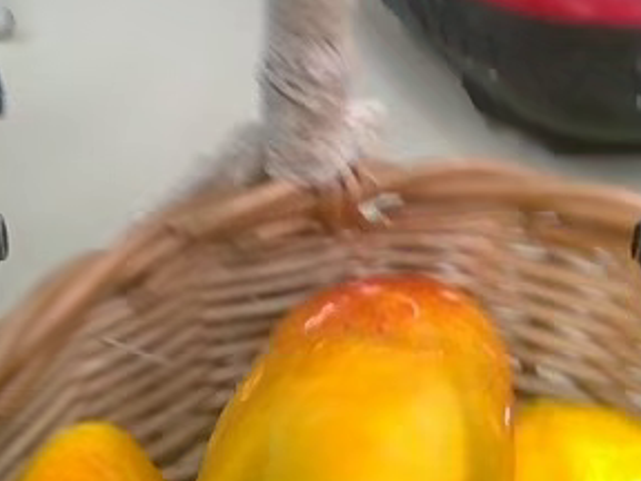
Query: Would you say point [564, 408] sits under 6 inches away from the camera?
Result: no
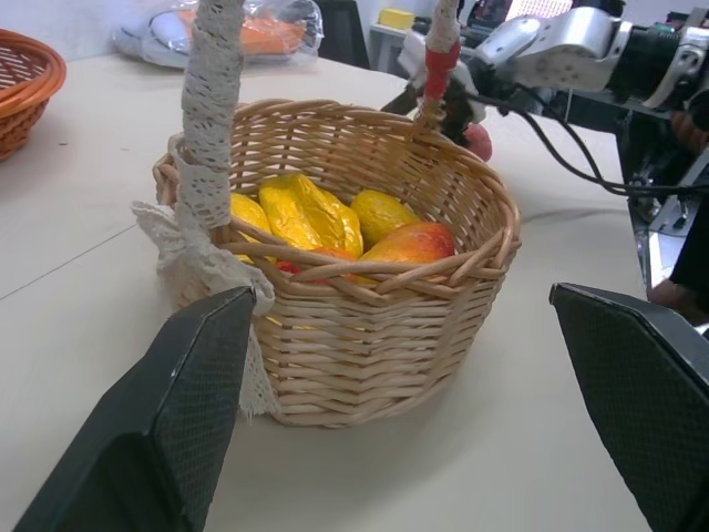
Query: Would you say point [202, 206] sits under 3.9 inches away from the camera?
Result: no
